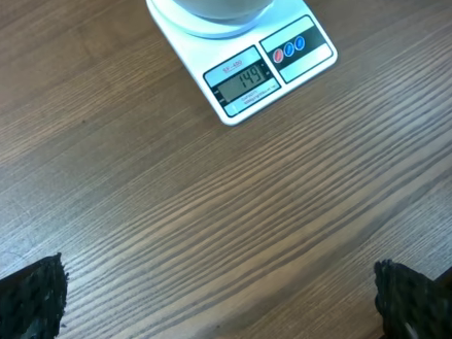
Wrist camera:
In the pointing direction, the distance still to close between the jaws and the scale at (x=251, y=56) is 295 mm.
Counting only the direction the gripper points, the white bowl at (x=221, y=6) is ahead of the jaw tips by 252 mm.
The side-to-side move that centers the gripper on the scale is 24 mm to the right.
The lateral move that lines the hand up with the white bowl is 6 mm to the left.
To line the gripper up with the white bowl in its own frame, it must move 63 mm up.
